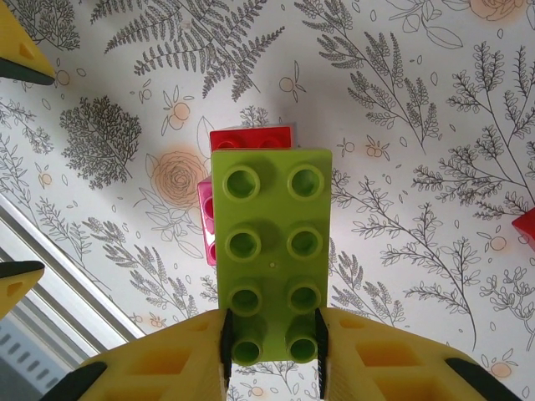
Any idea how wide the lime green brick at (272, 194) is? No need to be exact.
The true width of the lime green brick at (272, 194) is 3 centimeters.
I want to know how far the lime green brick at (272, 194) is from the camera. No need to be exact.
Relative to the camera, the lime green brick at (272, 194) sits at a depth of 8 centimeters.
